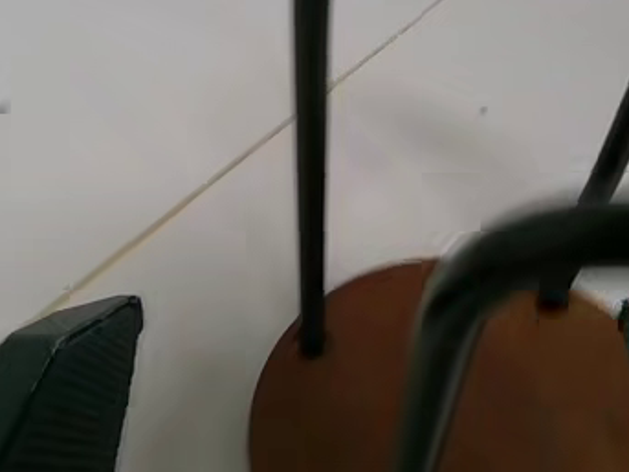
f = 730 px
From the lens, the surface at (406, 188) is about 22.9 centimeters away.
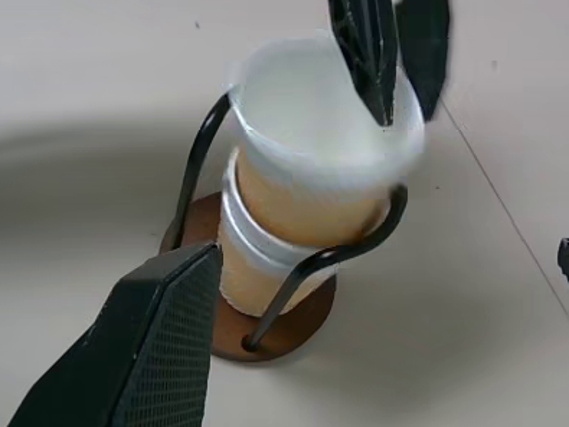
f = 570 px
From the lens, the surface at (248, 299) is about 29.1 centimeters away.
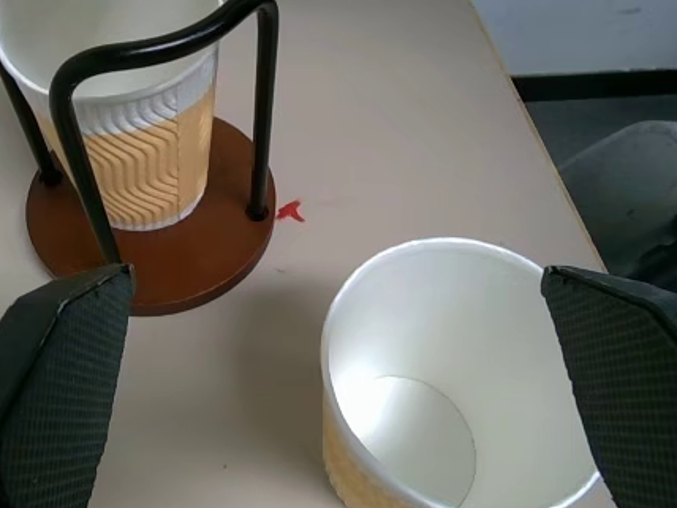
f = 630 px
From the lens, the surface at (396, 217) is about 28.1 centimeters away.
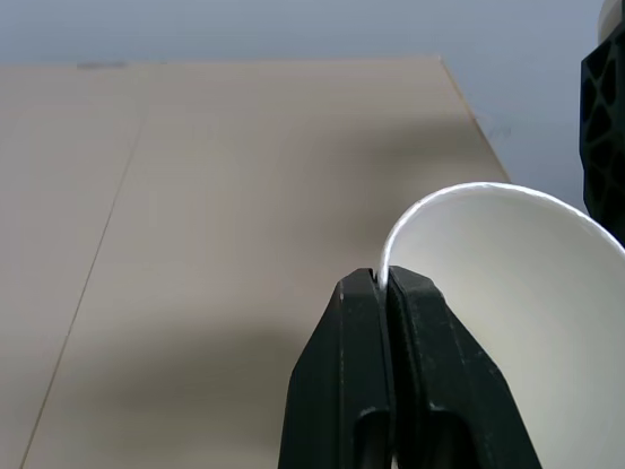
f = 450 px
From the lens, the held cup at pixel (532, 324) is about 12.3 centimeters away.
